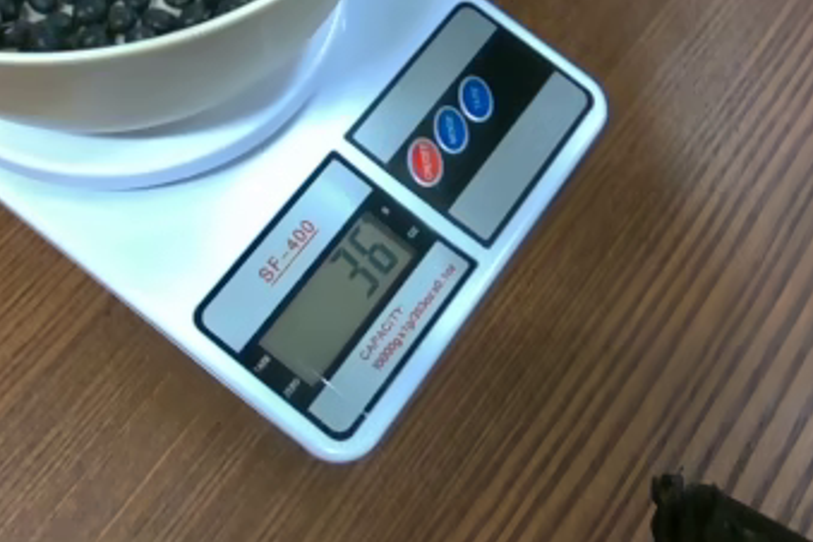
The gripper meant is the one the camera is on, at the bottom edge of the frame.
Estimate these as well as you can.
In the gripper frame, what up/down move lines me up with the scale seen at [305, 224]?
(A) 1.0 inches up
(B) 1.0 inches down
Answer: (B) 1.0 inches down
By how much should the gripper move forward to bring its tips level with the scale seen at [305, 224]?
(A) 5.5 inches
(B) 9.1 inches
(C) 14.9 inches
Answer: (A) 5.5 inches
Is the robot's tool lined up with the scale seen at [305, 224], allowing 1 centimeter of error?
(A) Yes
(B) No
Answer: (B) No
